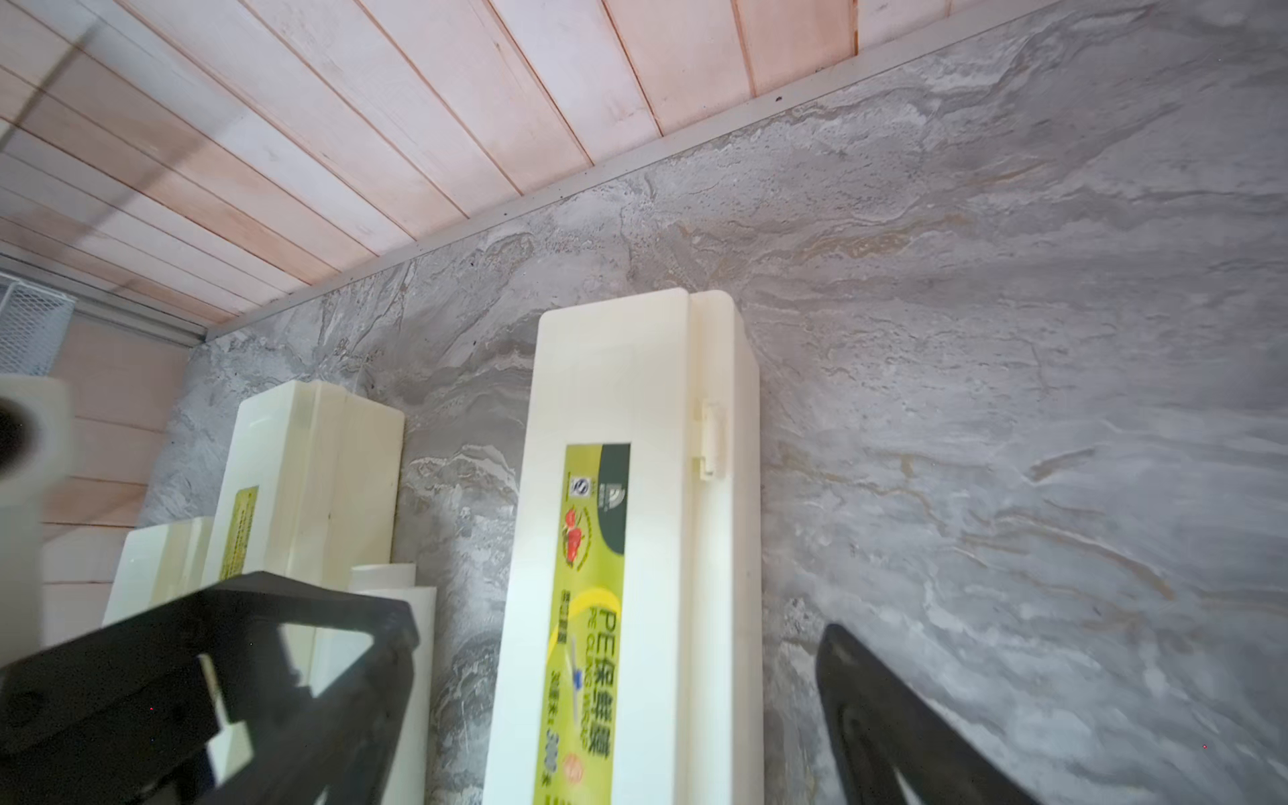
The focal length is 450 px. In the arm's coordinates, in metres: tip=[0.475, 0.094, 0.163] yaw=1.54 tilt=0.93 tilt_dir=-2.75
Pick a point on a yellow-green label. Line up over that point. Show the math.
Yellow-green label: pixel (583, 649)
Spot straight below the gripper: (720, 625)
Gap right in the image ≈ -0.046 m
Gap up in the image ≈ -0.009 m
Image right, in the arm's axes = (cos(yaw), sin(yaw)) = (cos(1.54), sin(1.54)) = (0.031, 1.000)
Image up, in the arm's axes = (-sin(yaw), cos(yaw)) = (-1.000, 0.031)
Move = gap right × image right + gap up × image up = -0.046 × (0.031, 1.000) + (-0.009) × (-1.000, 0.031) = (0.008, -0.046) m
New position = tip + move = (0.475, 0.094) + (0.008, -0.046) = (0.483, 0.048) m
Distance to move = √(0.008² + (-0.046)²) = 0.047 m
Lined up before moving (within 0.02 m)? 0.047 ≥ 0.02, so no
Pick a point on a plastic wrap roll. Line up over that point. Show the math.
Plastic wrap roll: pixel (369, 577)
Spot straight below the gripper: (720, 625)
Gap right in the image ≈ -0.228 m
Gap up in the image ≈ 0.011 m
Image right, in the arm's axes = (cos(yaw), sin(yaw)) = (cos(1.54), sin(1.54)) = (0.031, 1.000)
Image up, in the arm's axes = (-sin(yaw), cos(yaw)) = (-1.000, 0.031)
Move = gap right × image right + gap up × image up = -0.228 × (0.031, 1.000) + 0.011 × (-1.000, 0.031) = (-0.018, -0.228) m
New position = tip + move = (0.475, 0.094) + (-0.018, -0.228) = (0.457, -0.134) m
Distance to move = √((-0.018)² + (-0.228)²) = 0.229 m
Lined up before moving (within 0.02 m)? 0.229 ≥ 0.02, so no
